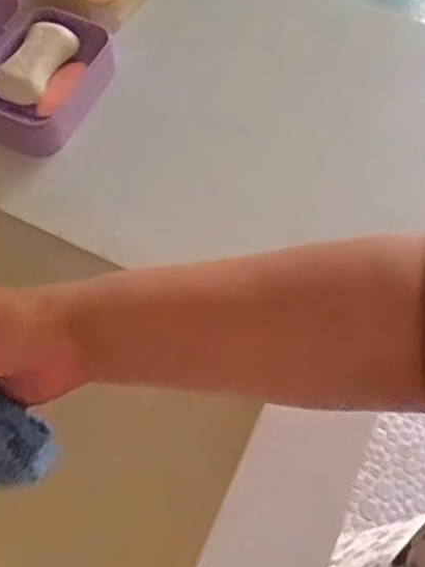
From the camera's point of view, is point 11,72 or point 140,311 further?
point 11,72

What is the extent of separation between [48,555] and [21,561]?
2.1 centimetres

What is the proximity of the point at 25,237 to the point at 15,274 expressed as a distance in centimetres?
2.9

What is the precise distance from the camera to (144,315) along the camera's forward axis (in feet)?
1.144

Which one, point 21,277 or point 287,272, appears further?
point 21,277

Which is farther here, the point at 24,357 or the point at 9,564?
the point at 9,564

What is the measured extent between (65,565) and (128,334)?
28.3cm

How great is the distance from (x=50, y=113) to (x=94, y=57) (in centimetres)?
6.9

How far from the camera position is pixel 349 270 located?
0.336m

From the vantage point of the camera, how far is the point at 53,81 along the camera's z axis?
571 millimetres

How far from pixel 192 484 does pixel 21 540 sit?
14.1 centimetres

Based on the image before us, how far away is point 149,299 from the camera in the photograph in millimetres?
345

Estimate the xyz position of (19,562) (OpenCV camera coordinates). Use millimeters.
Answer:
(-151, 216, 543)

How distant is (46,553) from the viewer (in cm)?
54.7

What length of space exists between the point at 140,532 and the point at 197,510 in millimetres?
48

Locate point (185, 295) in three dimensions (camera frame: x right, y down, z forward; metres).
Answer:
(-0.014, 0.006, 0.345)

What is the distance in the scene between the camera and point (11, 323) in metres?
0.342

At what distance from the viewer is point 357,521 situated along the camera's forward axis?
127.5 cm

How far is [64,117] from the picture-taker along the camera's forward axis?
0.555m

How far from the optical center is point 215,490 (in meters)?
0.559

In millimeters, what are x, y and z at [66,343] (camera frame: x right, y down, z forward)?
(-74, 31, 349)
